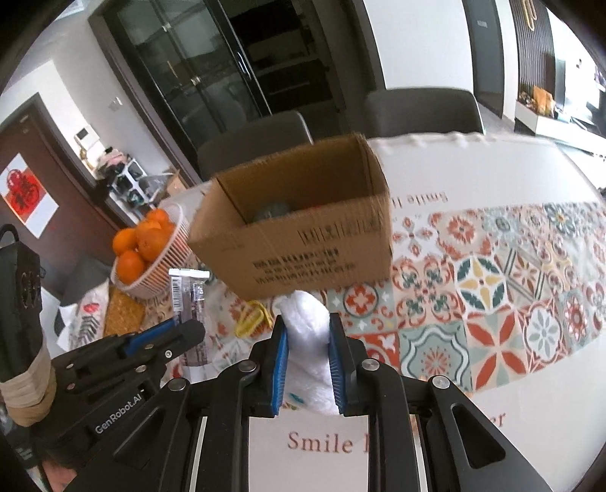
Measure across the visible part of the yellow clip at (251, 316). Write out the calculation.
Actual size ≈ 4.9 cm
Edges: (236, 324), (267, 310)
Apparent size = sqrt((267 - 236)^2 + (324 - 310)^2) = 34 px
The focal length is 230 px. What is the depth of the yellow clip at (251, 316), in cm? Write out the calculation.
Distance = focal length * actual size / apparent size = 230 * 4.9 / 34 = 33.1 cm
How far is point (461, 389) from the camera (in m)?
0.20
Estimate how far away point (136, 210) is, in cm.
158.7
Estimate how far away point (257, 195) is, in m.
0.36
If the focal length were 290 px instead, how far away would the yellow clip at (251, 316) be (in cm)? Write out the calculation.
Distance = focal length * actual size / apparent size = 290 * 4.9 / 34 = 41.8 cm
